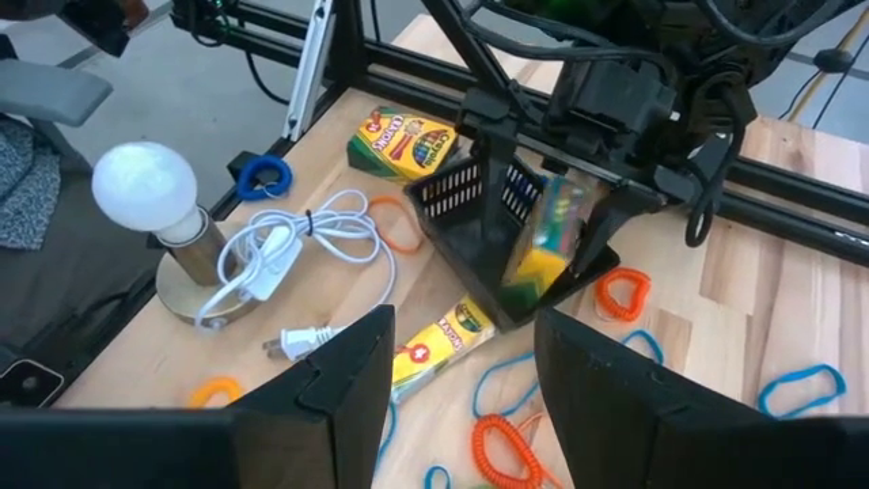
1. Distance between end-effector fingertips and the white bulb?
A. 10.0 in
B. 5.4 in
C. 33.3 in
D. 18.2 in
A.
2. To line the hand up with the orange coil, how far left or right, and how far up or down?
A. left: 1.6 in, down: 7.4 in
B. right: 1.6 in, down: 7.4 in
C. left: 1.6 in, up: 7.4 in
D. right: 1.6 in, up: 7.4 in
B.
3. Along the gripper's pointing direction, how far is the fingertip plane from the small yellow crayon box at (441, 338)?
A. 1.1 in
B. 2.1 in
C. 7.7 in
D. 4.1 in
C.
4. To center the small yellow crayon box on the gripper's axis, what sideways and vertical motion is required?
A. left: 0.1 in, down: 5.1 in
B. left: 0.1 in, up: 5.1 in
A.
5. how much further does the gripper need to advance to be level with the orange coil
A. 6.0 in
B. 3.6 in
A.
